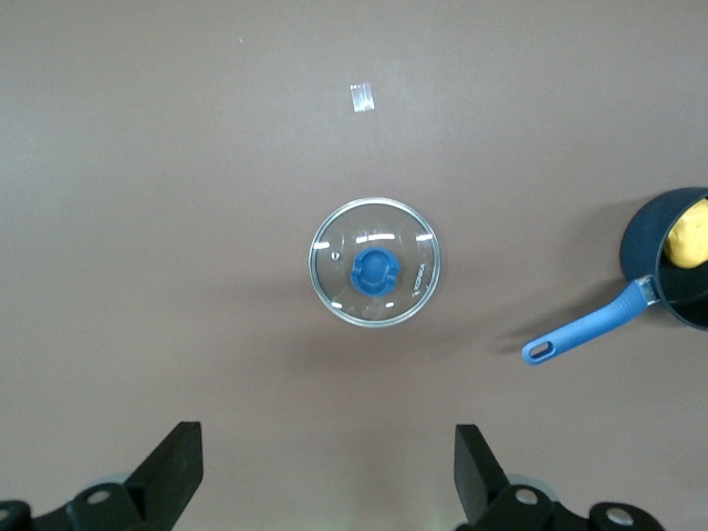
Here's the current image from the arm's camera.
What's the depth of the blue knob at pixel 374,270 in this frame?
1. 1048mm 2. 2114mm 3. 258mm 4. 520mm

4

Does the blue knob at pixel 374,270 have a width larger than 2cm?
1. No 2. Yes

2

